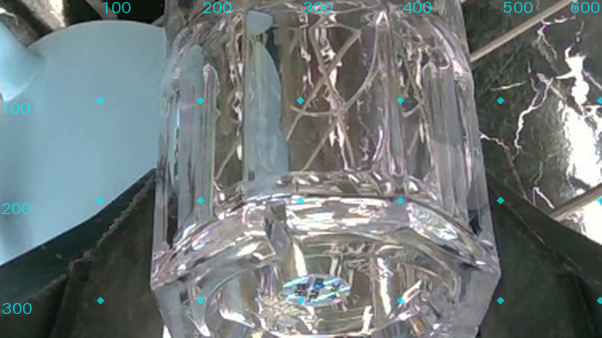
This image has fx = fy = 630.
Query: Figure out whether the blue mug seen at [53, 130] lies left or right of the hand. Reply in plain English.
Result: Left for the blue mug seen at [53, 130].
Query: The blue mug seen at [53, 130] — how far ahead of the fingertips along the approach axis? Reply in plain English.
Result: About 2.3 cm, forward only.
